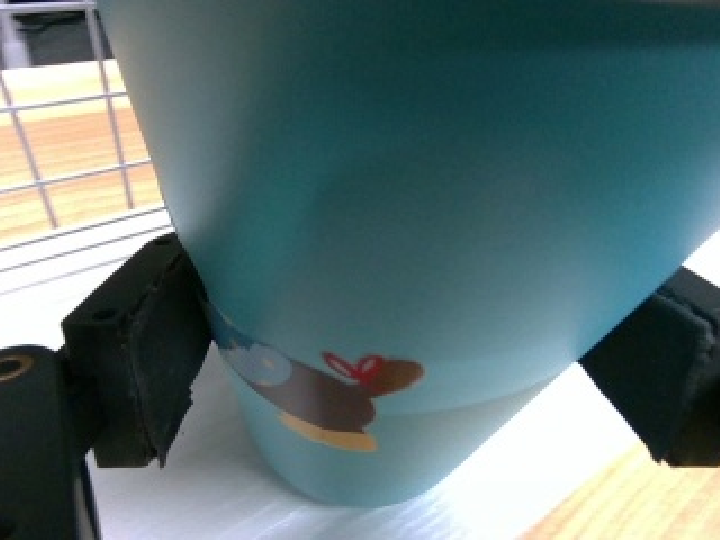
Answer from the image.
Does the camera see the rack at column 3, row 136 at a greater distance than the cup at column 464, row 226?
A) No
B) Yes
B
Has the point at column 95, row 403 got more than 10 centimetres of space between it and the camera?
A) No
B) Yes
A
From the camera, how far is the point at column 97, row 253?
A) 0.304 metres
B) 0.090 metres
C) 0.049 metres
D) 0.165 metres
D
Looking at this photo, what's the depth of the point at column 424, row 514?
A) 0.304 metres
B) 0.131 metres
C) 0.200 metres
B
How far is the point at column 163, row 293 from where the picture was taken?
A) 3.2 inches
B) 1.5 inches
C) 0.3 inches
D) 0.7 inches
A
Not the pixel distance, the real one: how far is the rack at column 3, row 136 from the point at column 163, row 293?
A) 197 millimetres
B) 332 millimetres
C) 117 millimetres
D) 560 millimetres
A
